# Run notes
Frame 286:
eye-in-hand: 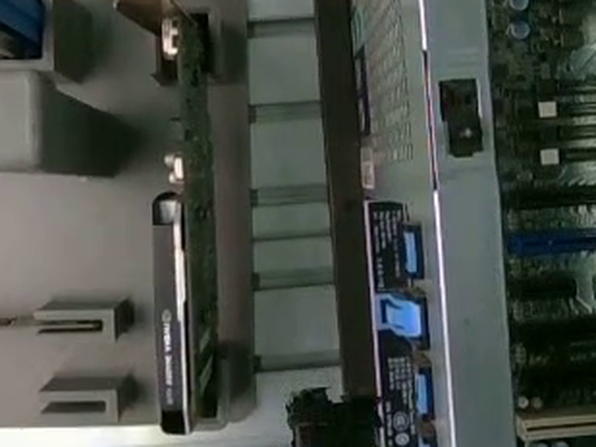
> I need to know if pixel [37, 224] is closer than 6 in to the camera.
No.
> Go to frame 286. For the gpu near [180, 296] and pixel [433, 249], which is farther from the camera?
gpu near [180, 296]
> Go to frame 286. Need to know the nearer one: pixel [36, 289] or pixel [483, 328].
pixel [483, 328]
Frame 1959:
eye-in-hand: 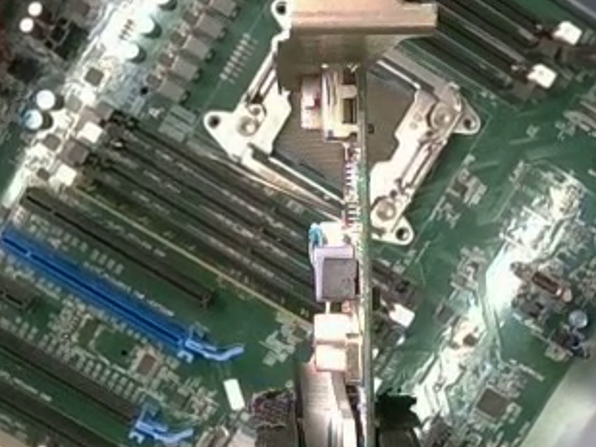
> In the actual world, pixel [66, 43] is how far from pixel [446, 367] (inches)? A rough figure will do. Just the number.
8
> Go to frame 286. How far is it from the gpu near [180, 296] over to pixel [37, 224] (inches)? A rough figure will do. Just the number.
4
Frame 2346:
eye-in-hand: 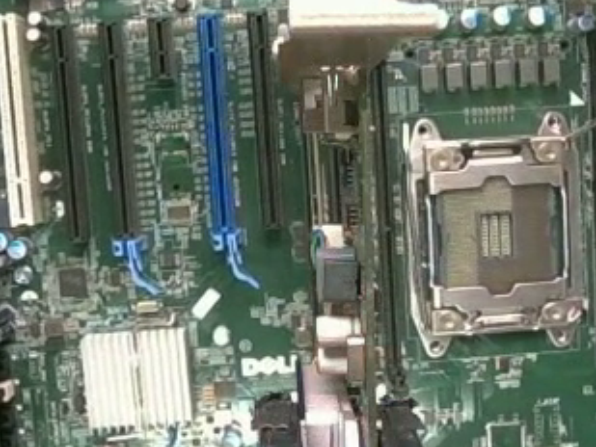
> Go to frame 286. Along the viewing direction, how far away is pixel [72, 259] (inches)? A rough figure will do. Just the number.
14
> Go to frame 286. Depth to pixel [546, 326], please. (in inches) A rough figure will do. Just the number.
14
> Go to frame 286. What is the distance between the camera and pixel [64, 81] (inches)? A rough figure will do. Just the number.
14
